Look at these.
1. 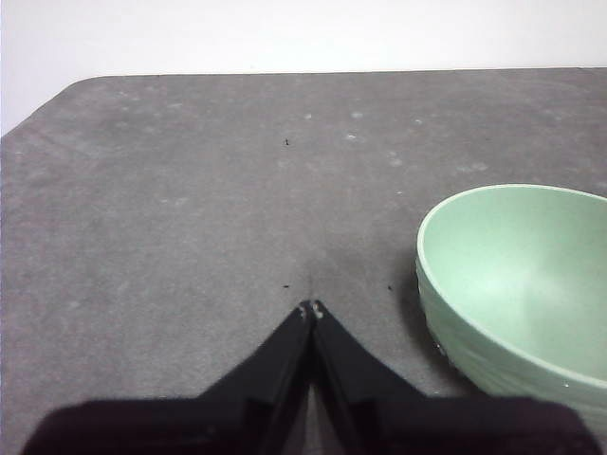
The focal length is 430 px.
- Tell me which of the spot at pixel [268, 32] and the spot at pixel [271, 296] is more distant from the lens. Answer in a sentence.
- When the spot at pixel [268, 32] and the spot at pixel [271, 296] are compared by camera distance, the farther is the spot at pixel [268, 32].
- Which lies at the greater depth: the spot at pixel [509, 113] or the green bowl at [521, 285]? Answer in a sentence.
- Comparing the green bowl at [521, 285] and the spot at pixel [509, 113], the more distant object is the spot at pixel [509, 113].
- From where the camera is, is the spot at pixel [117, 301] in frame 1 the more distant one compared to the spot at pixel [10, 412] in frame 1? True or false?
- True
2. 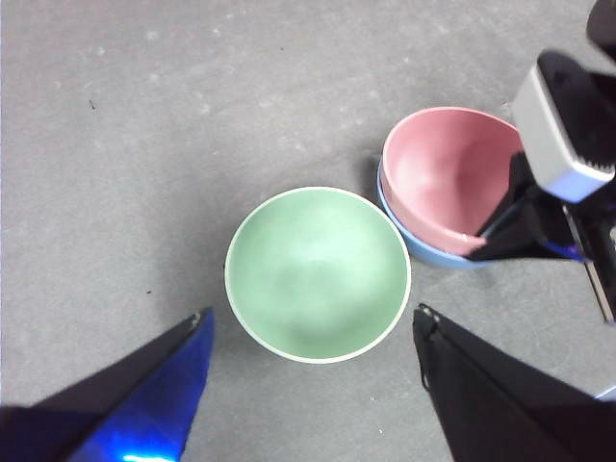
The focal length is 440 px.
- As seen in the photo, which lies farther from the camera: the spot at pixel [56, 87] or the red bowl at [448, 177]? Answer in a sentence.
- Comparing the red bowl at [448, 177] and the spot at pixel [56, 87], the more distant object is the spot at pixel [56, 87].
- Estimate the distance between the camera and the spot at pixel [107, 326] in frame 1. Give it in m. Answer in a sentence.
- Seen from the camera, the spot at pixel [107, 326] in frame 1 lies at a depth of 0.280 m.
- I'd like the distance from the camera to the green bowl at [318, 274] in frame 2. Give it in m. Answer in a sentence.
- The distance from the camera to the green bowl at [318, 274] in frame 2 is 0.424 m.
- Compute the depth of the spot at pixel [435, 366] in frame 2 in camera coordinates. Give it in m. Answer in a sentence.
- The spot at pixel [435, 366] in frame 2 sits 0.114 m from the camera.
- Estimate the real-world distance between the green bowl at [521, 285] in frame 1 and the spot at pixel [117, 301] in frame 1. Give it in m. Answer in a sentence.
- The estimated distance from the spot at pixel [117, 301] in frame 1 to the green bowl at [521, 285] in frame 1 is 0.273 m.
